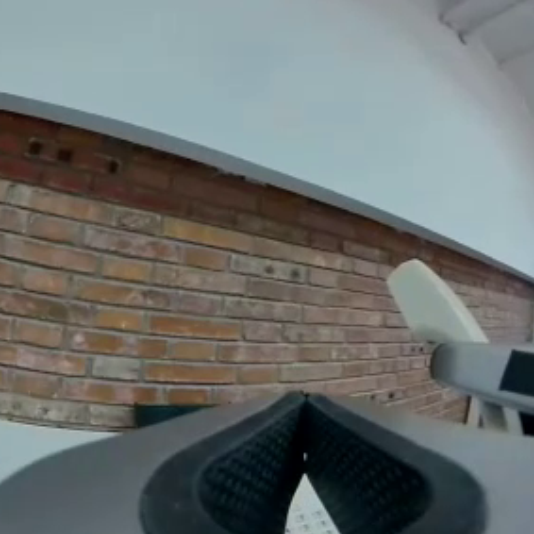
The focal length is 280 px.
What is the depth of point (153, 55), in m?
0.526
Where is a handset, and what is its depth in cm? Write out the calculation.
Pixel: (431, 306)
Edges: (412, 329), (456, 293)
Apparent span = √((456 - 412)² + (329 - 293)²) = 57 px
True span ≈ 3.6 cm
Distance = focal length × true span / apparent span = 280 × 3.6 / 57 = 17.7 cm
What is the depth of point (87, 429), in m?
0.511
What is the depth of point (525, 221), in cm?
170.5
